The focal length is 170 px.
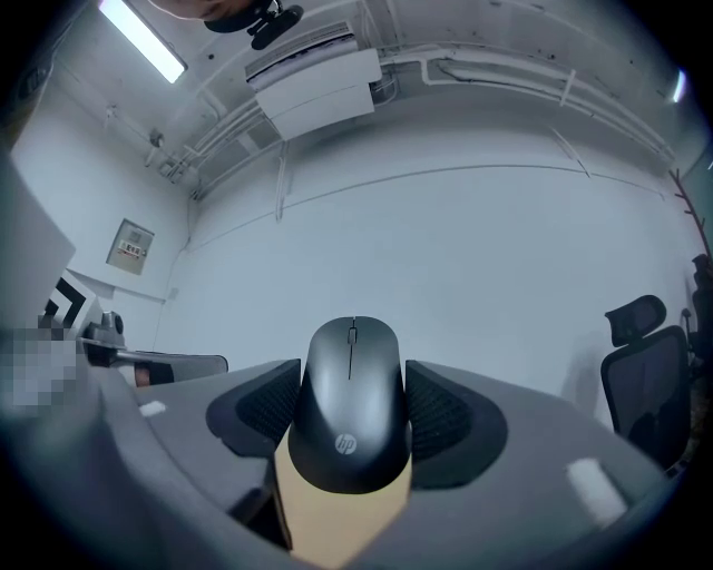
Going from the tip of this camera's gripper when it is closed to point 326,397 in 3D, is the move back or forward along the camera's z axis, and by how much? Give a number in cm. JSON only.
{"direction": "back", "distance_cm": 3.5}

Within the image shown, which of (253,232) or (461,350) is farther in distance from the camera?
(253,232)

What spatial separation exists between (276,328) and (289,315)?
11.6cm

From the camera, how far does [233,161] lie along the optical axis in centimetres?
152.3

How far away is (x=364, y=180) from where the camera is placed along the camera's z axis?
3.470 feet

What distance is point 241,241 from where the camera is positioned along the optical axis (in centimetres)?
129.1

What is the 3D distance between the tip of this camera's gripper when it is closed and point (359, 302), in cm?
71.5

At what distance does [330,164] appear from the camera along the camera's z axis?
123.1cm

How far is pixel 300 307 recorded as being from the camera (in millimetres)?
911

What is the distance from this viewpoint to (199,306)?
1.262 meters

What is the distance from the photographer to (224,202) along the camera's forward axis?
1.610m

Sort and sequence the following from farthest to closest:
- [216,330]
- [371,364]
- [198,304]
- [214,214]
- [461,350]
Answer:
[214,214] → [198,304] → [216,330] → [461,350] → [371,364]

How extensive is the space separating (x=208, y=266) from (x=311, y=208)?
124.2 centimetres

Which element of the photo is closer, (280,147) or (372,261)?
(372,261)

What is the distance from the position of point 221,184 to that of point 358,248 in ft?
7.647

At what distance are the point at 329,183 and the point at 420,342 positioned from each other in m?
1.207

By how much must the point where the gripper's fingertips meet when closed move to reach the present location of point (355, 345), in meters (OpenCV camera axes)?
(0.007, -0.016, -0.012)

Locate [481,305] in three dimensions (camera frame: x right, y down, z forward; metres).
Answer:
(0.560, 0.106, 0.644)

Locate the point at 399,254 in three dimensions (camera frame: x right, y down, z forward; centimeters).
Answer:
(22.2, -13.9, 83.4)

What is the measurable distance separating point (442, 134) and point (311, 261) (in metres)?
1.454

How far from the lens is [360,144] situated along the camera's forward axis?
48.04 inches

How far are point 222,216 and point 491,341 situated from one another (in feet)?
8.128

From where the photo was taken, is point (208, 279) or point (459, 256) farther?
point (208, 279)

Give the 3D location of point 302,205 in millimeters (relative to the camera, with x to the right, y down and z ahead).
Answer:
(-398, -573, 1171)

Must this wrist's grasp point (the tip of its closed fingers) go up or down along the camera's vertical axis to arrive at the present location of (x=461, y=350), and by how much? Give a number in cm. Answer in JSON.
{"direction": "down", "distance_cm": 23.7}

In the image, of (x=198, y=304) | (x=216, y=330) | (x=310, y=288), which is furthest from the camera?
(x=198, y=304)

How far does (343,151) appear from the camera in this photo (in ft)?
4.074
